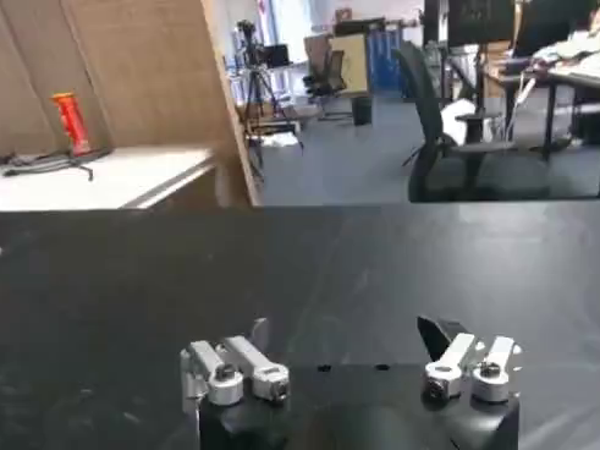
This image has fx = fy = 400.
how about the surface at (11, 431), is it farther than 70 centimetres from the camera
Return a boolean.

False

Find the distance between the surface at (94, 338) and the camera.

42.9 centimetres.

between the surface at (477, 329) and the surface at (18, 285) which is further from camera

The surface at (18, 285).

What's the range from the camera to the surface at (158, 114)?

159.7 centimetres.

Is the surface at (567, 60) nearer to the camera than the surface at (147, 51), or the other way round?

The surface at (147, 51).

